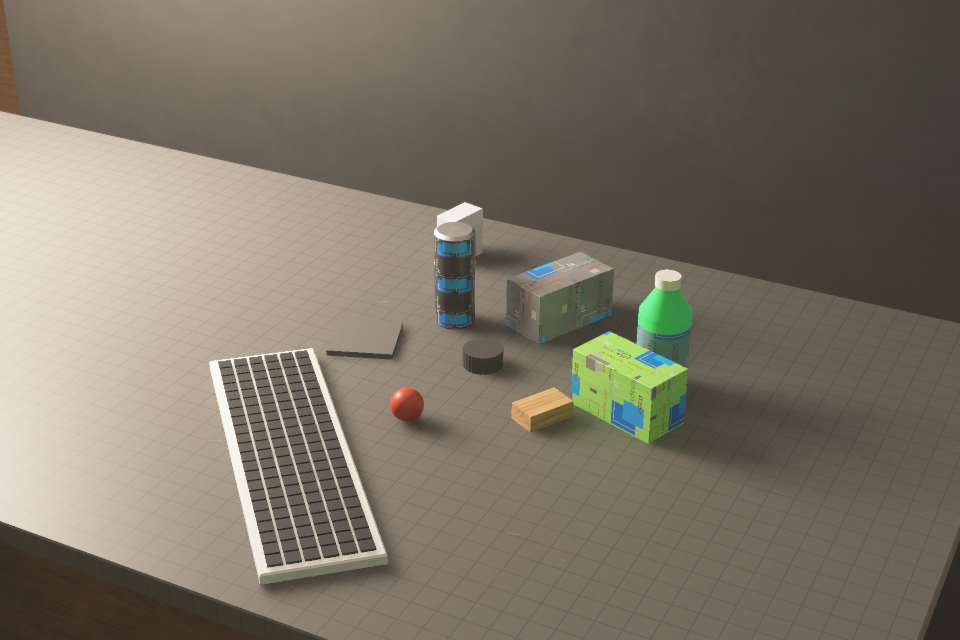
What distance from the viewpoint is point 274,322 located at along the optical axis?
6.444ft

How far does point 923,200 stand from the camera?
2138 millimetres

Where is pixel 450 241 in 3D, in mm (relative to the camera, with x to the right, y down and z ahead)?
(-37, -99, 1886)

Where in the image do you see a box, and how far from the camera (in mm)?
(559, 297), 1907 mm

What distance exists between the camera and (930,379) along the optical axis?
1.850 m

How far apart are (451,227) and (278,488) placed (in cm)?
46.2

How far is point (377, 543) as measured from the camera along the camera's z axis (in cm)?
153.0

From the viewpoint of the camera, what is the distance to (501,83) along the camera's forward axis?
237.2cm

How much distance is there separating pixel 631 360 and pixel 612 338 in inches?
2.15

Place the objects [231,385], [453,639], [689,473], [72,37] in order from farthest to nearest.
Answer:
[72,37] > [231,385] > [689,473] > [453,639]

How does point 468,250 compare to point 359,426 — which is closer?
point 359,426

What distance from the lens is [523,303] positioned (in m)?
1.915

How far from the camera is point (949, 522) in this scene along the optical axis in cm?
159.2

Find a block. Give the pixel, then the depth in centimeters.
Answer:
[542,409], 174.2 centimeters

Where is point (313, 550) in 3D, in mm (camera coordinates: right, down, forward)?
(-168, 233, 1514)

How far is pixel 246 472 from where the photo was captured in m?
1.633

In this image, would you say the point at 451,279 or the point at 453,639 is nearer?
the point at 453,639

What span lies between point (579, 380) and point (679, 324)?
13.5 cm

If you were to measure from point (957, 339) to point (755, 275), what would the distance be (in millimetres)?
431
